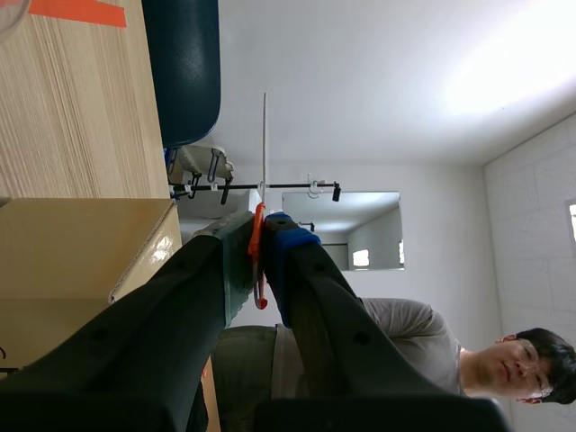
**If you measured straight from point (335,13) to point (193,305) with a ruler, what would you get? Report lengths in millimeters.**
1361 millimetres

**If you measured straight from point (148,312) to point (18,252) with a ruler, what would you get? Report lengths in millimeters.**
145 millimetres

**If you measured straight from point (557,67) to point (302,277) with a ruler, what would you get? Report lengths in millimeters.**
1925 millimetres

